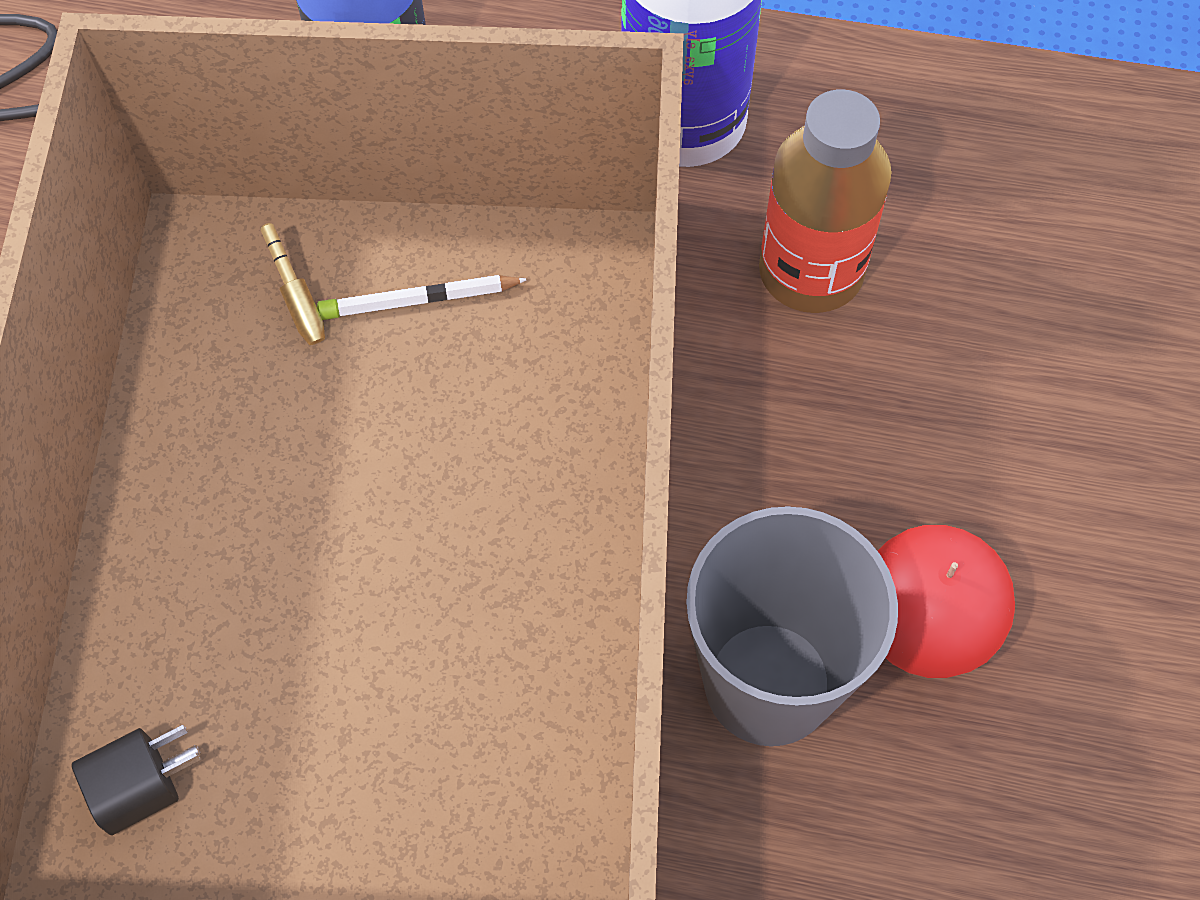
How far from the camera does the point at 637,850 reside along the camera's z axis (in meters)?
0.51

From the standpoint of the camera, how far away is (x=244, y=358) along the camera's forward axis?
0.72 meters

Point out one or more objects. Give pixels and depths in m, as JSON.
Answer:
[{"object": "cup", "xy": [787, 620], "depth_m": 0.658}, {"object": "charger", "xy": [130, 778], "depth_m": 0.612}]

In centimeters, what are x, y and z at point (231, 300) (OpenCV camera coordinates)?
(-17.2, -7.0, 73.8)

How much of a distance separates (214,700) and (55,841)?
8.1cm

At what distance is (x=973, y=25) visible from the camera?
1.68 meters

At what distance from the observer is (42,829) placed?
630 millimetres

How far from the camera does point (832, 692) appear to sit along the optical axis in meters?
0.56

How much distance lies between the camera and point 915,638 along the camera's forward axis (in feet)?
2.03

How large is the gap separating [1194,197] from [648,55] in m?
0.29

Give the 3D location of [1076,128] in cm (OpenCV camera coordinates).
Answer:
(23.5, -15.9, 78.2)

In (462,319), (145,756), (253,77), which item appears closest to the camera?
(145,756)

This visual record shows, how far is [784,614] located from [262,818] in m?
0.23

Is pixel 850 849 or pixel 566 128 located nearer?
pixel 850 849

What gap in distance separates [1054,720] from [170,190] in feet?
1.55

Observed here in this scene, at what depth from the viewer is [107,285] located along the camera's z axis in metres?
0.71

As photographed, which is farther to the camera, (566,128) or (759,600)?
(566,128)

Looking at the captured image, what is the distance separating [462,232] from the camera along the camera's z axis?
2.473 feet
